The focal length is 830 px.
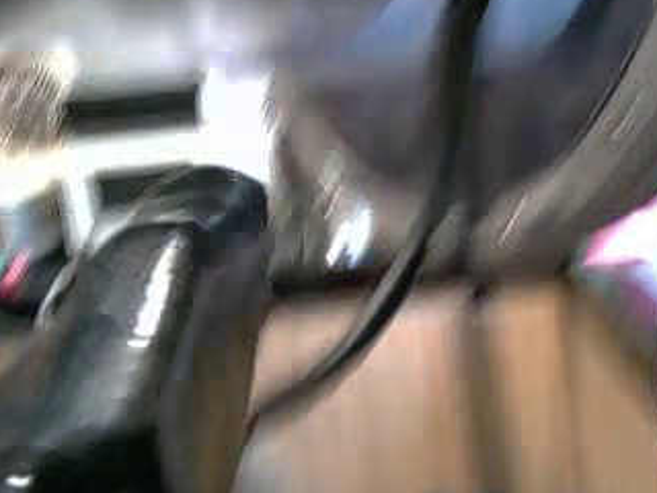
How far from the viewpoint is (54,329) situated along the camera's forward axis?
0.223ft

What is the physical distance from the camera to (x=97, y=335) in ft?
0.215

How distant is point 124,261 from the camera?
0.072 m

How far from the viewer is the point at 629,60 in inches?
11.53

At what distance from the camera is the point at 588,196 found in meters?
0.326

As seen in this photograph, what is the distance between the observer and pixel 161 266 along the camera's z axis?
71mm

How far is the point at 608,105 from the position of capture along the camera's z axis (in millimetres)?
306

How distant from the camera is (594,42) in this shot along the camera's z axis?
29.8cm

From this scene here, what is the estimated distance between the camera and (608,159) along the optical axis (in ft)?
1.029
